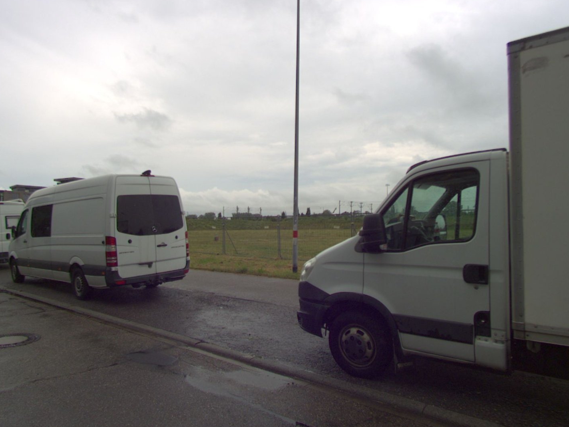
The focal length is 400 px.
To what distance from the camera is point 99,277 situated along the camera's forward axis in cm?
756

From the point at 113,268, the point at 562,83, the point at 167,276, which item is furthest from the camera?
the point at 167,276

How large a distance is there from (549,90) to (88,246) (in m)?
7.72

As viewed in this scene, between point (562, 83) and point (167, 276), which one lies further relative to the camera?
point (167, 276)

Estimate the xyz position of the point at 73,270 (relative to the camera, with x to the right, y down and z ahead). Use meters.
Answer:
(-4.80, 1.25, 8.70)

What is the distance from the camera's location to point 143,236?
7848mm

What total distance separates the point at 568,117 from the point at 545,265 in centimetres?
104

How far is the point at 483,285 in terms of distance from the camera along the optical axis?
3.42 meters

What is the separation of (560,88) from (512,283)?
57.2 inches

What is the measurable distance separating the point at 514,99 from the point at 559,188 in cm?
104

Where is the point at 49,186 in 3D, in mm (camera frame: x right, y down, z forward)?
(-5996, -655, 9749)

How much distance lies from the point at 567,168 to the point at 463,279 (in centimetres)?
112

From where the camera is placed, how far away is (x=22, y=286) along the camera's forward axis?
1031 cm

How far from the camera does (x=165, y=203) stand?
875cm

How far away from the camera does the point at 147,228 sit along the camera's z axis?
7.87 metres

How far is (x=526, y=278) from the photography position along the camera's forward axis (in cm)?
315

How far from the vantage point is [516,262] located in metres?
3.15

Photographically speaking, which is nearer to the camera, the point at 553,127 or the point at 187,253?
the point at 553,127

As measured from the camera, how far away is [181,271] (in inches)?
335

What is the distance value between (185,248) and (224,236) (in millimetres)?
10628

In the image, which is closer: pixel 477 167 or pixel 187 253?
pixel 477 167

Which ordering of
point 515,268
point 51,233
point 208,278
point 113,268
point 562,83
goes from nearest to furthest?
1. point 562,83
2. point 515,268
3. point 113,268
4. point 51,233
5. point 208,278

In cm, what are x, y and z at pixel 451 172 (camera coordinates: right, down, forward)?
(147, -35, 368)
